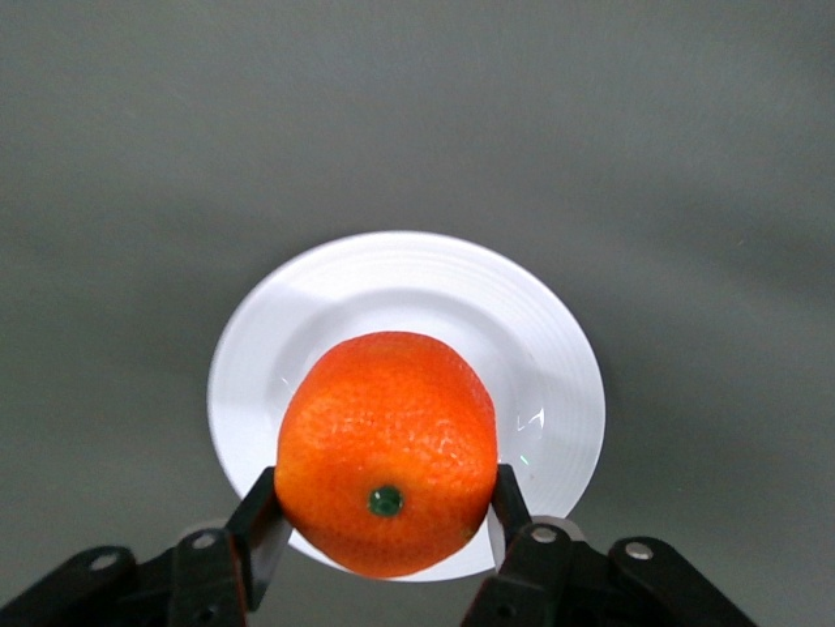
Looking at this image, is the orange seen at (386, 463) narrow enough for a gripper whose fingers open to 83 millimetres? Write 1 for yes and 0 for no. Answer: 1
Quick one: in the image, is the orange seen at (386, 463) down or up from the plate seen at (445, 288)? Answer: down
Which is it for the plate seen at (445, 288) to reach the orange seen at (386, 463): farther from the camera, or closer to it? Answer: closer
